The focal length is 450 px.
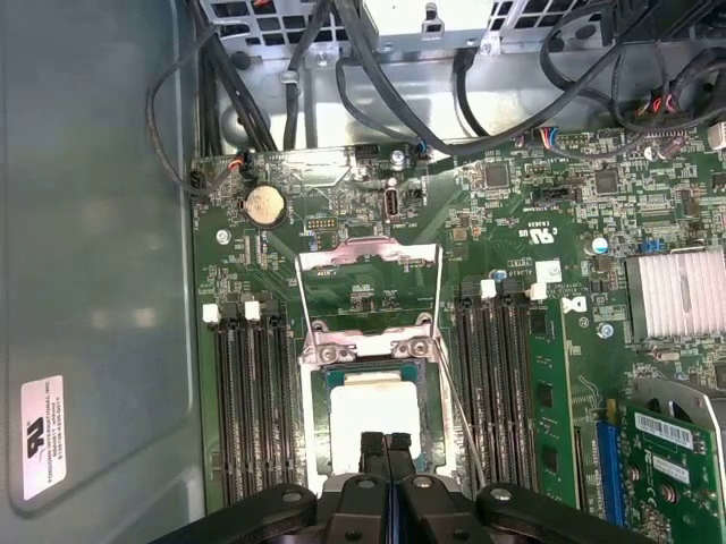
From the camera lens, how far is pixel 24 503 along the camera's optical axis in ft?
0.37

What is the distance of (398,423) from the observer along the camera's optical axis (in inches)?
8.71

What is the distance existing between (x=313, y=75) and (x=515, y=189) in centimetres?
13.1

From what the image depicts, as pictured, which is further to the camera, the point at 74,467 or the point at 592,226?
the point at 592,226

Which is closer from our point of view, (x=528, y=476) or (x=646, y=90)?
(x=528, y=476)

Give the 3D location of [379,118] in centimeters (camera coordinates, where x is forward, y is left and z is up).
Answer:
(25.5, -1.1, 9.0)

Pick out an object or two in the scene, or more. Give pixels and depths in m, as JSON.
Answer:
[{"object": "thin locking lever", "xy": [469, 435], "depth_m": 0.225}, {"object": "finned heatsink", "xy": [680, 292], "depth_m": 0.222}, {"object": "green card", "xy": [664, 455], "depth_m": 0.183}, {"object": "cpu cover", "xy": [369, 255], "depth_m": 0.235}]

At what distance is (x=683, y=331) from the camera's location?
221 mm

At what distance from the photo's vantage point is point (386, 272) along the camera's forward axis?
0.770ft

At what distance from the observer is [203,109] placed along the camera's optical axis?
0.26 m

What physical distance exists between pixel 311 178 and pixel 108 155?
0.10 metres

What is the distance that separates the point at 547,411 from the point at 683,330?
0.08m

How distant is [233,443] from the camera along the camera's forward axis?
227mm

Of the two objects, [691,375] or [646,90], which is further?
[646,90]

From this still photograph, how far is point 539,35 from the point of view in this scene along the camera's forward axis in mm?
255

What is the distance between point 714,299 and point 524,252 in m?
0.10

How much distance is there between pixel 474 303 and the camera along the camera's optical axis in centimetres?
22.3

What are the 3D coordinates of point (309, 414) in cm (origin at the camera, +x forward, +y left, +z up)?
(22.7, 2.6, -6.9)
